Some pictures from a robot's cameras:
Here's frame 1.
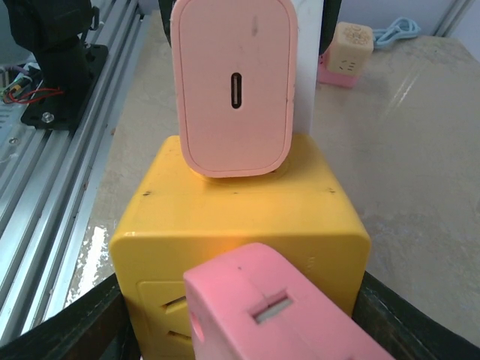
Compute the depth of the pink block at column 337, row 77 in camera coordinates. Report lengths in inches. Roughly 19.6 inches.
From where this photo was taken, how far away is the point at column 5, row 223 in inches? Roughly 12.2 inches.
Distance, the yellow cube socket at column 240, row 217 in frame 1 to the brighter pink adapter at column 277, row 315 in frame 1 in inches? Roughly 1.0 inches.
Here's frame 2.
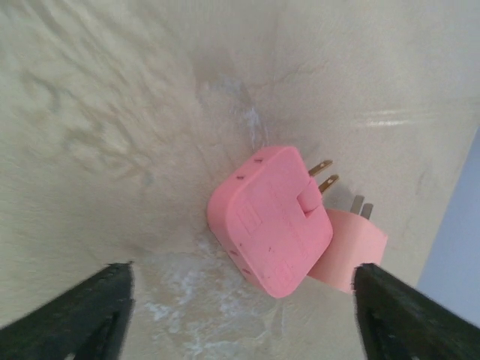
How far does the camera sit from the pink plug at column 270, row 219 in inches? Roughly 5.3 inches.
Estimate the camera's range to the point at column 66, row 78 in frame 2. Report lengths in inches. Roughly 3.8 inches.
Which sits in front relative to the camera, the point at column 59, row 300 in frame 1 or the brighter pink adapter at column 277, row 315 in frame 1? The brighter pink adapter at column 277, row 315 in frame 1.
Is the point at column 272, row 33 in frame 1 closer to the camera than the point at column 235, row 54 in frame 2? Yes.
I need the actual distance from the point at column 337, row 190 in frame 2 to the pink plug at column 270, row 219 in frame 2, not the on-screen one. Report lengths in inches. Roughly 2.9 inches.
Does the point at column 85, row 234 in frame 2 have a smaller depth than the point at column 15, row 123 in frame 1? Yes.
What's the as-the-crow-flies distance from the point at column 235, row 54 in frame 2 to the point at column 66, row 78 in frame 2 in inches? Roughly 2.8 inches.
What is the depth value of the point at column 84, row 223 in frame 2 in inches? Roughly 4.1 inches.
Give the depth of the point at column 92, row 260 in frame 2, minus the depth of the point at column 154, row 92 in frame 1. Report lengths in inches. -13.7 inches.
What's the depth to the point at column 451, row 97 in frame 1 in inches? Roughly 21.1 inches.
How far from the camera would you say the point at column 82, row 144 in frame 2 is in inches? Roughly 4.0 inches.
